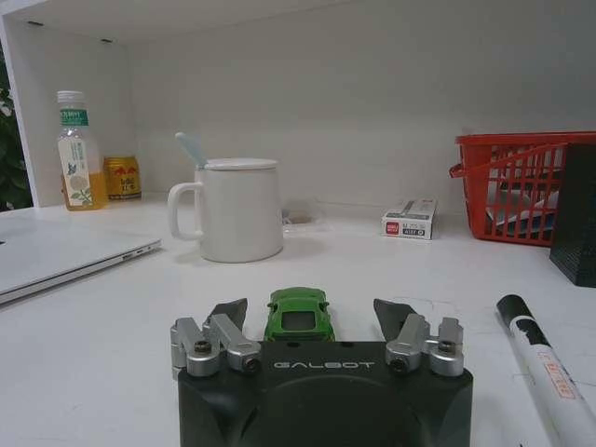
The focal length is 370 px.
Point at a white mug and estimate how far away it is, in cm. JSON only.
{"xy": [232, 209], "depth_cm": 34.3}
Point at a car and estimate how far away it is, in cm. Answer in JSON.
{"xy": [299, 314], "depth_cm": 20.5}
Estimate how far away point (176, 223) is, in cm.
33.8
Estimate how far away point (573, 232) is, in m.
0.29
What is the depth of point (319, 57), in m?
0.61
